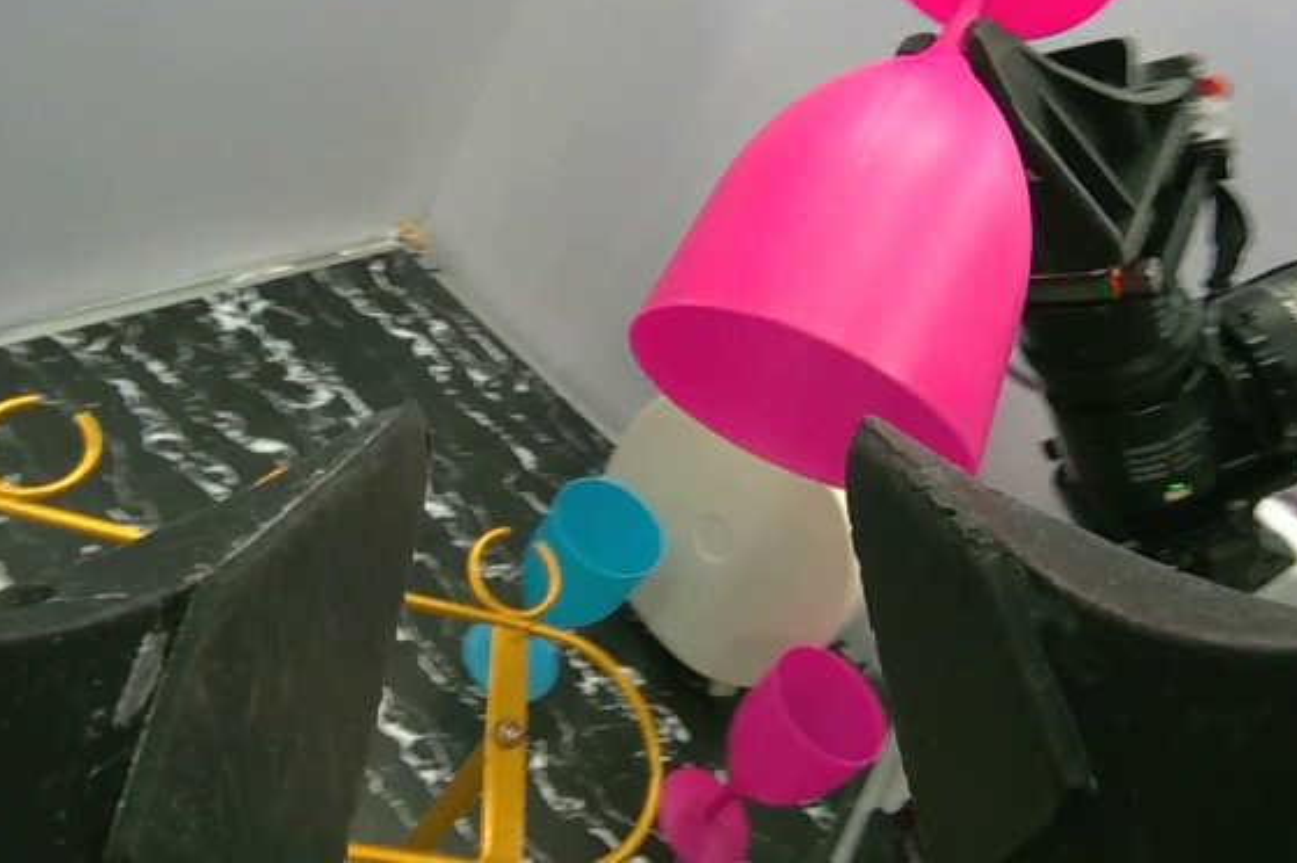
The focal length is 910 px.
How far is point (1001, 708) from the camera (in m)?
0.084
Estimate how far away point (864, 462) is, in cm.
13.5
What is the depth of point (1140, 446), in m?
0.322
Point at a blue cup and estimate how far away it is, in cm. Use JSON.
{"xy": [604, 537], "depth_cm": 64.0}
